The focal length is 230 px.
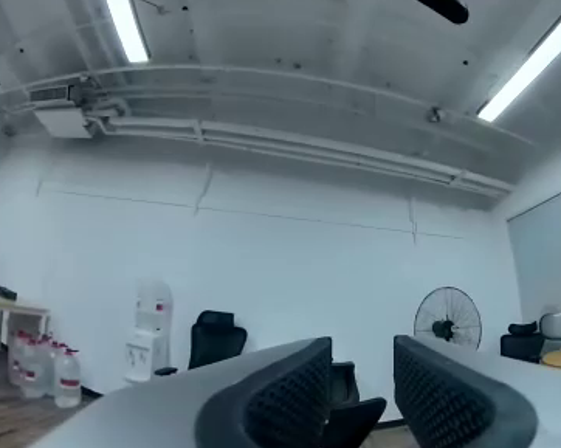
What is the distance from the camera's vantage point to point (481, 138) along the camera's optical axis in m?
2.543

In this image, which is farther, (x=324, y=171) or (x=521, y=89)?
(x=324, y=171)

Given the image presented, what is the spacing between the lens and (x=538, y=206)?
1.844 metres

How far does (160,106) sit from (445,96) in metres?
4.062

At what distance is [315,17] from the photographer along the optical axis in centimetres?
214.1

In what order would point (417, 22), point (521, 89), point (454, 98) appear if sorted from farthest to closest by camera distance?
point (454, 98) > point (417, 22) > point (521, 89)

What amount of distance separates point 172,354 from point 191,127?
2.378m

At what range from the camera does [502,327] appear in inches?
82.39

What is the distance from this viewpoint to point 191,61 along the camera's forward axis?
9.152 ft

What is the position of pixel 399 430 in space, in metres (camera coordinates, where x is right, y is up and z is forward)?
(1.085, -2.284, 1.837)

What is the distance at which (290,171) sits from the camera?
307.7 centimetres

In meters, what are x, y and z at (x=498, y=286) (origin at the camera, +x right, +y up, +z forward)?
(3.009, -0.940, 2.325)

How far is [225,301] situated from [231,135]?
1767mm

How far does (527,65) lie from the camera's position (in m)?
1.021

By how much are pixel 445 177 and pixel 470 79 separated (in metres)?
1.454

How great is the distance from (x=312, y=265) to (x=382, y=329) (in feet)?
3.452

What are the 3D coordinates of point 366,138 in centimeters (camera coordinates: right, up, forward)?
(117.3, 124.6, 309.6)

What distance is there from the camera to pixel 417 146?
118.30 inches

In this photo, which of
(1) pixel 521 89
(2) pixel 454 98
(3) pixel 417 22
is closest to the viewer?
(1) pixel 521 89

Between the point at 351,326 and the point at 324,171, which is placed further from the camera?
the point at 324,171

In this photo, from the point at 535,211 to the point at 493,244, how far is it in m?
0.852

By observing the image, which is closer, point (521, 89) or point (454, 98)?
point (521, 89)

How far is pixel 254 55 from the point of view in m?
2.723
